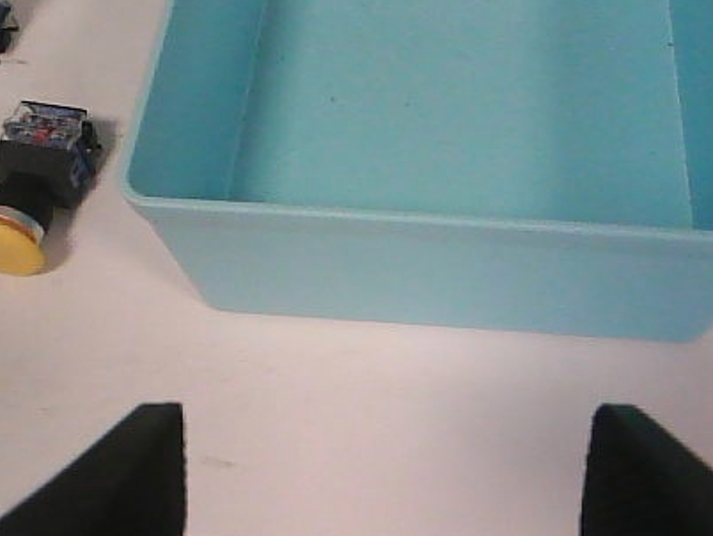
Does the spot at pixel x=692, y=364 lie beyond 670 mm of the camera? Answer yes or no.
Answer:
No.
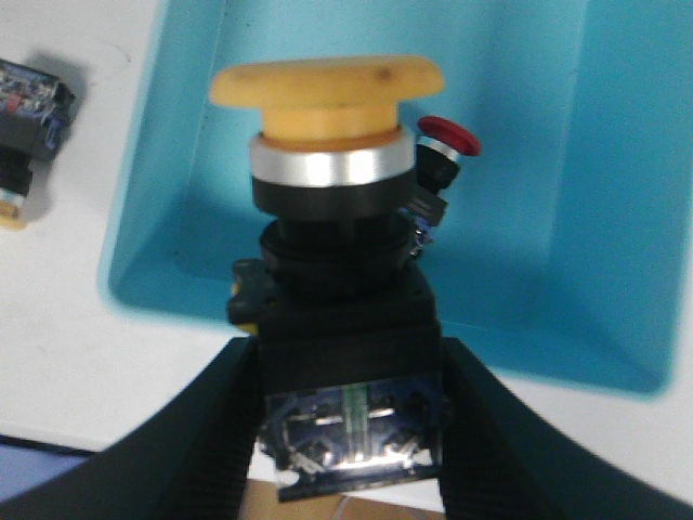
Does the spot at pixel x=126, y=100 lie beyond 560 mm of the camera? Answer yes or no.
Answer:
No.
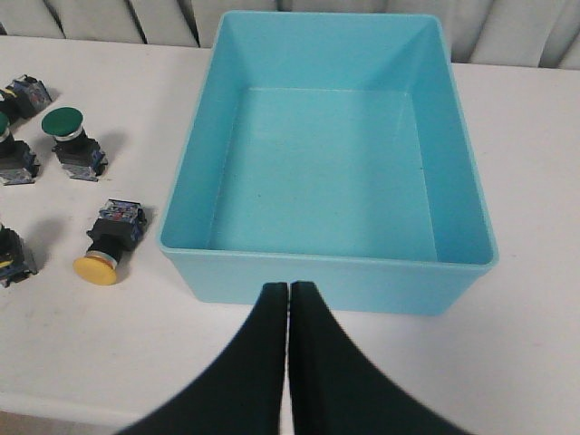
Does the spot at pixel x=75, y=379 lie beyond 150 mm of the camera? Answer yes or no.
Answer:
Yes.
